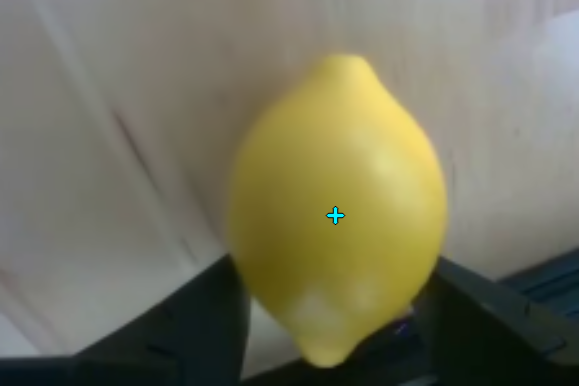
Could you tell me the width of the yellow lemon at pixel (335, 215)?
Roughly 4.7 centimetres.
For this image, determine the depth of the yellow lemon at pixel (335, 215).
Roughly 7.3 centimetres.
